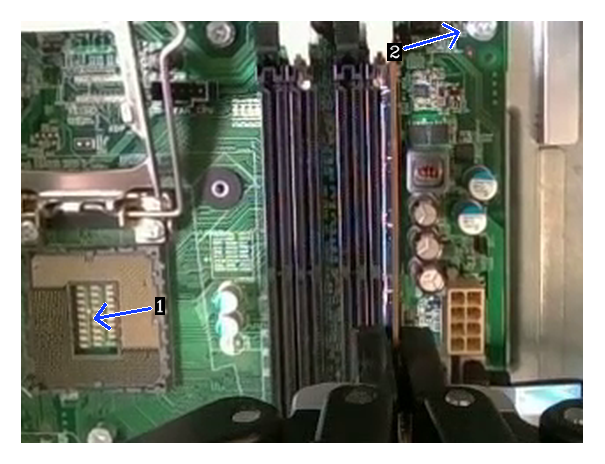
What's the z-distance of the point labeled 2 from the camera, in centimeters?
18.6

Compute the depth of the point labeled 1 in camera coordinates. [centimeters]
20.9

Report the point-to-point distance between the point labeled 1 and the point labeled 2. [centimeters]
13.2

